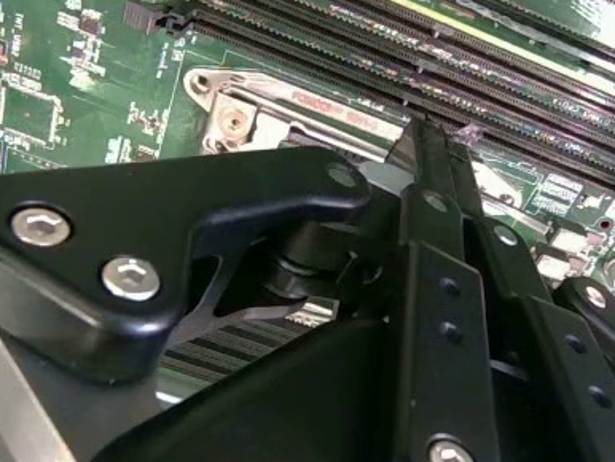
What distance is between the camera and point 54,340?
0.073 meters

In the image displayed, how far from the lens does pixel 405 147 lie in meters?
0.146

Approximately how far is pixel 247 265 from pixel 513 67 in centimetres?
9.4

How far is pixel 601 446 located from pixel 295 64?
12.4 centimetres

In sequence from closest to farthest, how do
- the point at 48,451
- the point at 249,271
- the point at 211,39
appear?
1. the point at 48,451
2. the point at 249,271
3. the point at 211,39

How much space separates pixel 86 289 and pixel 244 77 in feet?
0.371

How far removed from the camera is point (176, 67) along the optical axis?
17.6cm

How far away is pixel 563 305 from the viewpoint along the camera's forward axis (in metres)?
0.111

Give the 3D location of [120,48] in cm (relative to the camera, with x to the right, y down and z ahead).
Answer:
(-5.1, -5.0, 17.6)

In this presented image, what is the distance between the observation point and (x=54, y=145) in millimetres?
197

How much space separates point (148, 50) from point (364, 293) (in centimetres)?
10.5

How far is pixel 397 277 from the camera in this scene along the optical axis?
9.3 cm

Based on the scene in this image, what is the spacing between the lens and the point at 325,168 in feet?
0.366

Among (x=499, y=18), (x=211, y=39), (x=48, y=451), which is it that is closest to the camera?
(x=48, y=451)

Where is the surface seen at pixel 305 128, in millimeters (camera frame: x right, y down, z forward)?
(0, -28, 175)

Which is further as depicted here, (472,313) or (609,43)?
(609,43)

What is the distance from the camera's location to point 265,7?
15.9cm

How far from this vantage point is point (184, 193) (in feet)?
0.298

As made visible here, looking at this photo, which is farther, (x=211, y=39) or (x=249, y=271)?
(x=211, y=39)

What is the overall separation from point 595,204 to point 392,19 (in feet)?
0.271

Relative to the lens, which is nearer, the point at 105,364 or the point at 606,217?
the point at 105,364

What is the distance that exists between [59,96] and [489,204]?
12.9cm

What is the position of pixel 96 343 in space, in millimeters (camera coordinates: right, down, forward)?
(-22, 12, 71)
